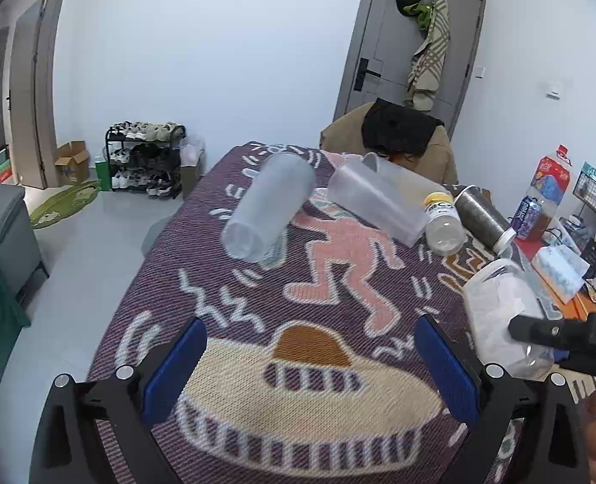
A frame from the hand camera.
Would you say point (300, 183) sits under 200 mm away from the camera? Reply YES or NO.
NO.
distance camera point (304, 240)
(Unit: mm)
340
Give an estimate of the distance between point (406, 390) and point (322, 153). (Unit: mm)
478
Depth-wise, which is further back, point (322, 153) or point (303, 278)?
point (322, 153)
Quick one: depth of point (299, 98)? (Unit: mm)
1543
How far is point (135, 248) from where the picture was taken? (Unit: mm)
1331
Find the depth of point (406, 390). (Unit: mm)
187
